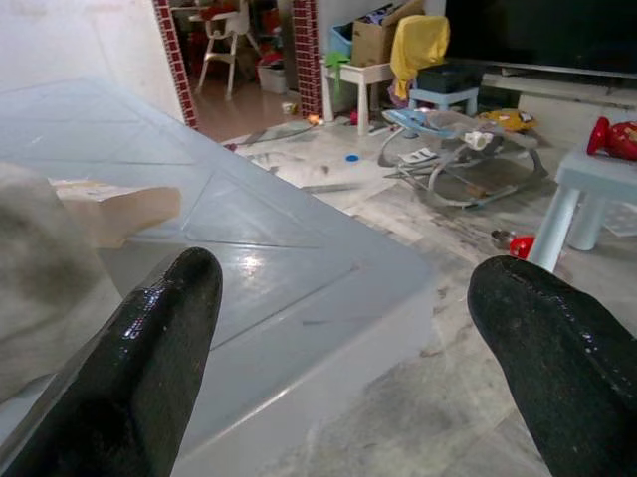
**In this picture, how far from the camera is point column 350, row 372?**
Estimated at 6.5 inches.

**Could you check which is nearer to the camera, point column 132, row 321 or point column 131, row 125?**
Should be point column 132, row 321.

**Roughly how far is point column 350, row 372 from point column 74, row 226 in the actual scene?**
Close to 5.7 inches.

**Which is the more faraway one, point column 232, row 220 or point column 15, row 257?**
Point column 232, row 220, it's more distant.

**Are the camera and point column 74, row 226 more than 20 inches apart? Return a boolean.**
False

